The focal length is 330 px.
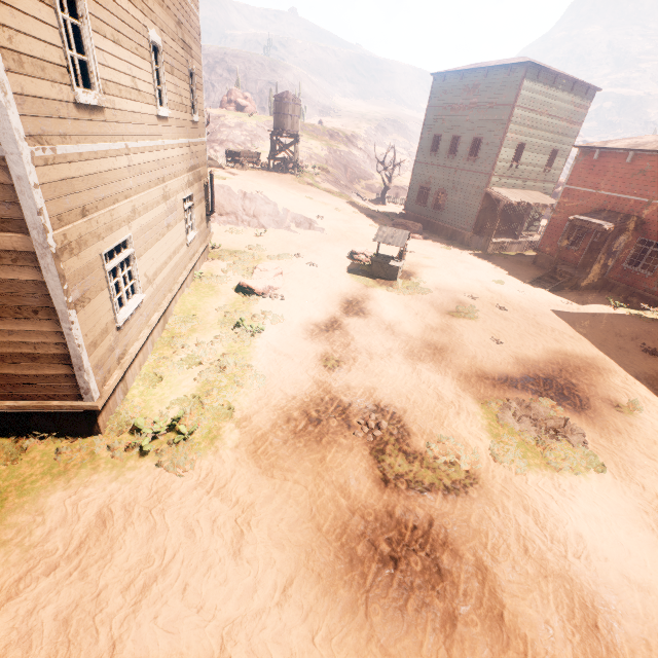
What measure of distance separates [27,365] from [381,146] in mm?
69507

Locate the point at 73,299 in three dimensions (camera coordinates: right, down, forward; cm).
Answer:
(-403, -46, 519)

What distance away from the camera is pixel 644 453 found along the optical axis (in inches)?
312

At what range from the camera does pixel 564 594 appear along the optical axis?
16.7 ft

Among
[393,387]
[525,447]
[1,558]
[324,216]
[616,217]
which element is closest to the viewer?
[1,558]

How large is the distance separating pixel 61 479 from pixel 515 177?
95.3 feet

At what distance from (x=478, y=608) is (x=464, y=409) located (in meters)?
4.41

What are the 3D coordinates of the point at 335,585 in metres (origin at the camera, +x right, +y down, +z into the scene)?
(0.10, 3.76, 4.82)

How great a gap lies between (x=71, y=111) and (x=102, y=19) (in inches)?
86.7

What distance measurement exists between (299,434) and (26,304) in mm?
5241

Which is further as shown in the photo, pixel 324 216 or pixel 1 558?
pixel 324 216

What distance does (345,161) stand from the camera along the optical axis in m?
46.5

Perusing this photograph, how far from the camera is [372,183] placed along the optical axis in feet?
152

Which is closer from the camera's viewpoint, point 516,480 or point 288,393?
point 516,480

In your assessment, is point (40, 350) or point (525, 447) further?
point (525, 447)

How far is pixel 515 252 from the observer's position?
80.7 ft

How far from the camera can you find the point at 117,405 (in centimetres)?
714

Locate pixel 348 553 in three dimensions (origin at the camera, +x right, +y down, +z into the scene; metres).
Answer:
(0.30, 3.57, 5.23)

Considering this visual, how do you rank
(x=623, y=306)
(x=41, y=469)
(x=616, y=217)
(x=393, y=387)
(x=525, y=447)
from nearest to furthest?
(x=41, y=469)
(x=525, y=447)
(x=393, y=387)
(x=623, y=306)
(x=616, y=217)

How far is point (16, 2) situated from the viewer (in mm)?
3857

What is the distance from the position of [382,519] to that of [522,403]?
16.7ft

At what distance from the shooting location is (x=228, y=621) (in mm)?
4324

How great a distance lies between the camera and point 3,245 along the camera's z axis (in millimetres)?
4469
